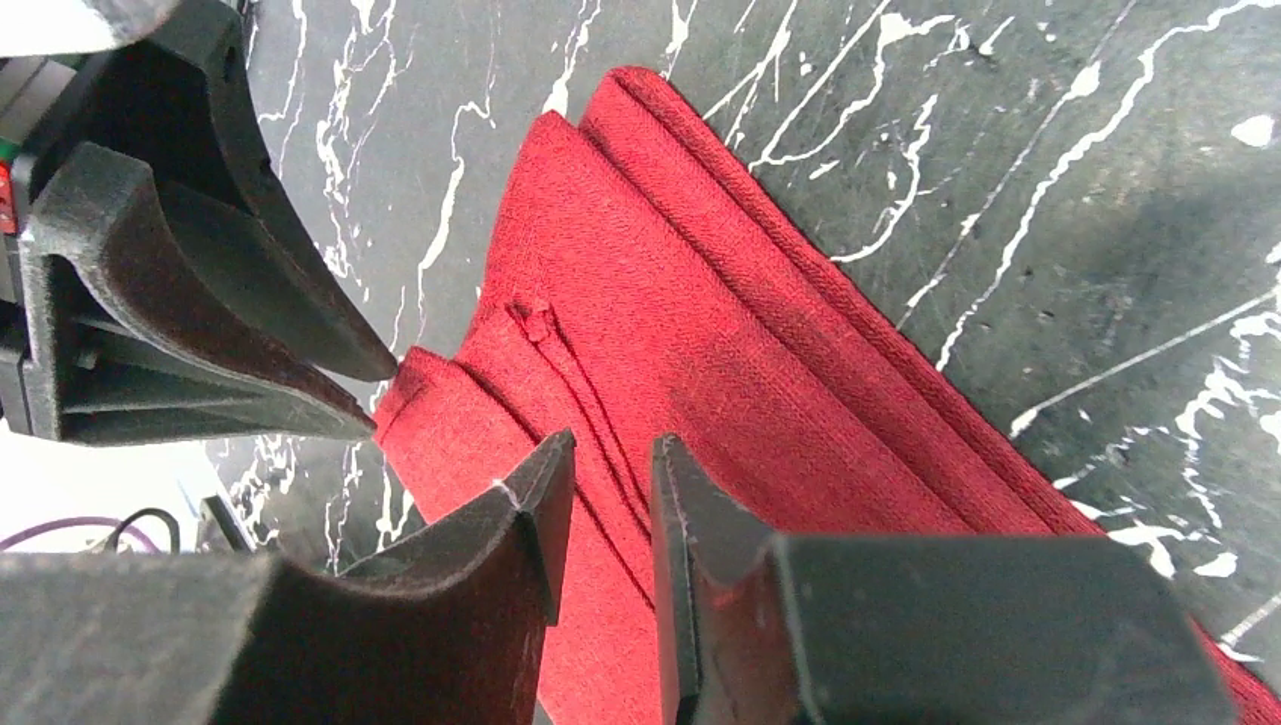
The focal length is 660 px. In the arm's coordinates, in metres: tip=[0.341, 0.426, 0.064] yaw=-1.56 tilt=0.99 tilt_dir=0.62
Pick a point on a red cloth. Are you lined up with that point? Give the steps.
Red cloth: pixel (674, 320)
Where the gripper would land if lowered vertically: (699, 421)
Error right in the picture: about -0.008 m
Error up in the picture: about 0.027 m
Picture right, in the arm's axes = (cos(yaw), sin(yaw)) = (cos(-1.56), sin(-1.56)) = (0.011, -1.000)
Picture up, in the arm's axes = (-sin(yaw), cos(yaw)) = (1.000, 0.011)
Move = error right * picture right + error up * picture up = -0.008 * (0.011, -1.000) + 0.027 * (1.000, 0.011) = (0.027, 0.008) m
New position = tip + move = (0.341, 0.426) + (0.027, 0.008) = (0.368, 0.434) m
Length of the move = sqrt(0.027^2 + 0.008^2) = 0.028 m
Lined up (within 0.02 m)? 0.028 >= 0.02, so no
